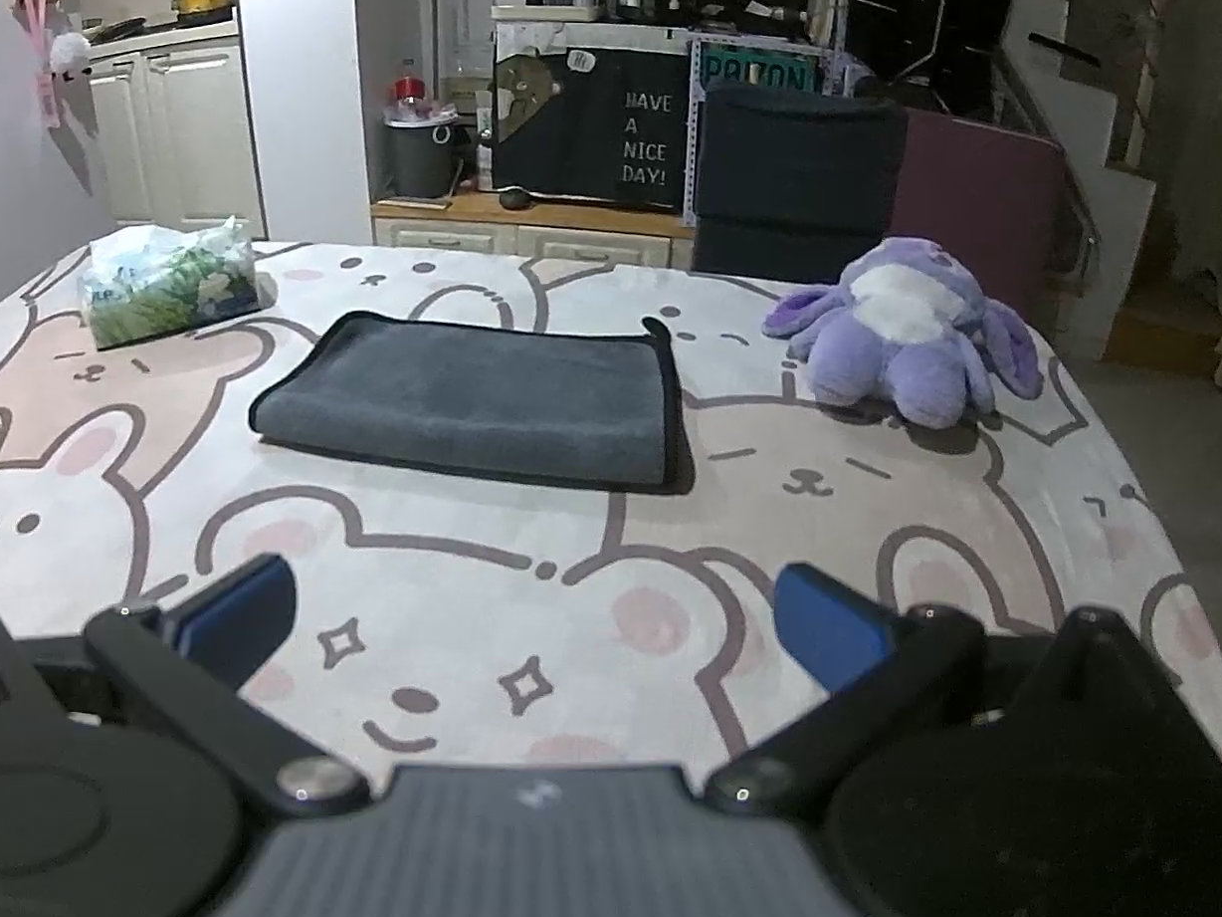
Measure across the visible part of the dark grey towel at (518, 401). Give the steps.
True size ≈ 31.0 cm
Endpoints: (260, 394), (680, 406)
Size in the image = √((680 - 260)² + (406 - 394)²) = 420 px
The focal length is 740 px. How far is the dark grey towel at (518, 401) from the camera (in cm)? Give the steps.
Depth = focal length × true size / size in the image = 740 × 31.0 / 420 = 54.6 cm
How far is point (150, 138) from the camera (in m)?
2.42
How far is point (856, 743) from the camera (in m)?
0.06
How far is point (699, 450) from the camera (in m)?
0.52
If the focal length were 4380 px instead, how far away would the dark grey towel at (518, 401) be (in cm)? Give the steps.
Depth = focal length × true size / size in the image = 4380 × 31.0 / 420 = 323.3 cm
